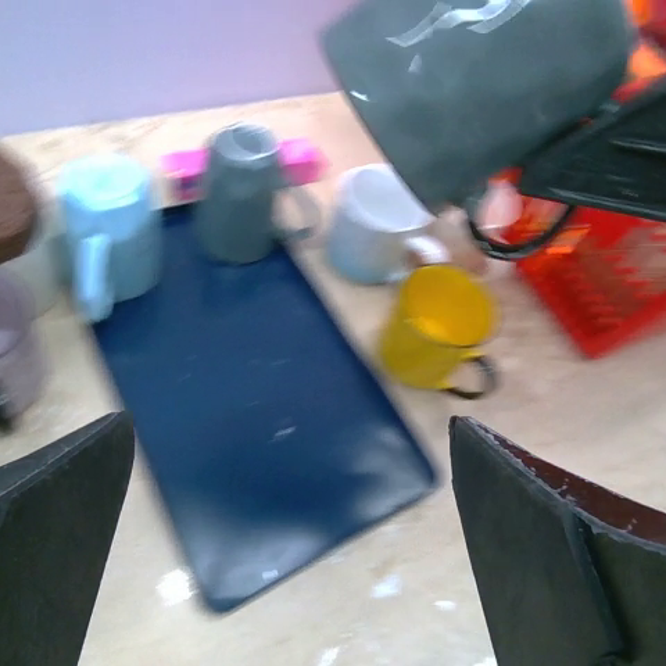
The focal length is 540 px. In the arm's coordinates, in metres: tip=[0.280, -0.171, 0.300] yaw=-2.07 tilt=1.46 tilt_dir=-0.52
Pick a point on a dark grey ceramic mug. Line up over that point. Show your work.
Dark grey ceramic mug: at (459, 86)
Going straight down, the gripper lands at: (225, 602)
Error right in the picture ≈ 0.046 m
Error up in the picture ≈ 0.105 m
Picture right, in the arm's axes = (cos(yaw), sin(yaw)) = (cos(-2.07), sin(-2.07)) = (-0.479, -0.878)
Picture up, in the arm's axes = (-sin(yaw), cos(yaw)) = (0.878, -0.479)
Move = error right × picture right + error up × picture up = 0.046 × (-0.479, -0.878) + 0.105 × (0.878, -0.479) = (0.070, -0.091) m
Goal = tip + move = (0.280, -0.171) + (0.070, -0.091) = (0.350, -0.262) m
Length of the move = √(0.070² + (-0.091)²) = 0.115 m
Lined up before moving (within 0.02 m)? 0.115 ≥ 0.02, so no
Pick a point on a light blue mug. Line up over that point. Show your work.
Light blue mug: at (106, 190)
Going straight down, the gripper lands at: (225, 602)
Error right in the picture ≈ -0.123 m
Error up in the picture ≈ 0.262 m
Picture right, in the arm's axes = (cos(yaw), sin(yaw)) = (cos(-2.07), sin(-2.07)) = (-0.479, -0.878)
Picture up, in the arm's axes = (-sin(yaw), cos(yaw)) = (0.878, -0.479)
Move = error right × picture right + error up × picture up = -0.123 × (-0.479, -0.878) + 0.262 × (0.878, -0.479) = (0.289, -0.018) m
Goal = tip + move = (0.280, -0.171) + (0.289, -0.018) = (0.569, -0.189) m
Length of the move = √(0.289² + (-0.018)²) = 0.290 m
Lined up before moving (within 0.02 m)? 0.290 ≥ 0.02, so no
